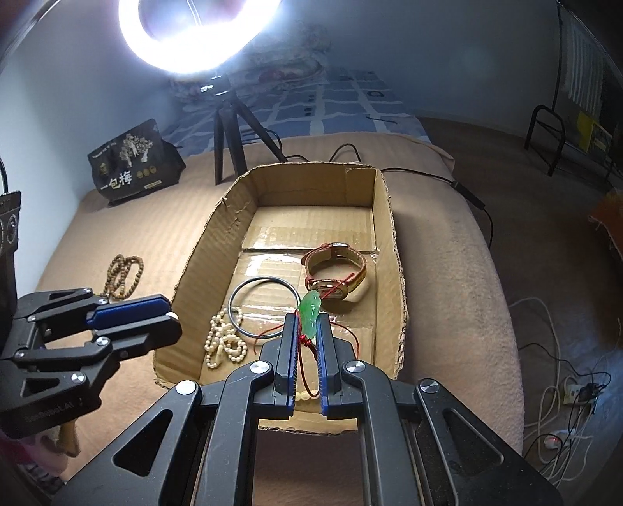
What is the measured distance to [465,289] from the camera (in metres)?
0.212

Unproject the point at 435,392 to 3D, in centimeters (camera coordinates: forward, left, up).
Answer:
(6.0, -4.1, -4.3)

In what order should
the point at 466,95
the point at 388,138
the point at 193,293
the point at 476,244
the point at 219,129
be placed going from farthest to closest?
the point at 466,95 > the point at 388,138 > the point at 219,129 > the point at 476,244 > the point at 193,293

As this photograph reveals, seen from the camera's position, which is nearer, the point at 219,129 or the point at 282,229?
the point at 282,229

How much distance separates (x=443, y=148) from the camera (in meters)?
0.975

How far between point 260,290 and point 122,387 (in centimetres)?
21.3

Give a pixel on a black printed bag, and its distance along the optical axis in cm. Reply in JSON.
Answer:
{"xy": [136, 164], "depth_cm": 38.3}

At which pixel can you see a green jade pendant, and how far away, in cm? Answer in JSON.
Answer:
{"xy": [310, 311], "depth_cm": 12.3}

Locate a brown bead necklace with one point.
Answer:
(122, 276)

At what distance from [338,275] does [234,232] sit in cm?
12.8

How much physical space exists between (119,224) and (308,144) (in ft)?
1.384

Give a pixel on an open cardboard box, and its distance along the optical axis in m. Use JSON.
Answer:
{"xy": [393, 241], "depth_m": 0.184}

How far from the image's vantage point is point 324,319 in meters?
0.113

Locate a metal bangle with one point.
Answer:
(263, 307)

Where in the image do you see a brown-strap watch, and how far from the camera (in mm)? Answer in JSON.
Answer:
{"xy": [338, 272], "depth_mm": 240}

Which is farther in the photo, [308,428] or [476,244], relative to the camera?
[476,244]

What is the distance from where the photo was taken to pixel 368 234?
262 mm

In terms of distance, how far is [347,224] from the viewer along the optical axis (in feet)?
0.908

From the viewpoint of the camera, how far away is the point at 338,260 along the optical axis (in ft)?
0.815

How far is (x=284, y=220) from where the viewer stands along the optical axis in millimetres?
294

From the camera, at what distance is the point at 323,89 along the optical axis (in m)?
0.765

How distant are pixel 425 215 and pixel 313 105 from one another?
56.8cm

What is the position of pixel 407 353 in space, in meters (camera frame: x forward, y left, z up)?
(0.186, -0.088, -0.083)
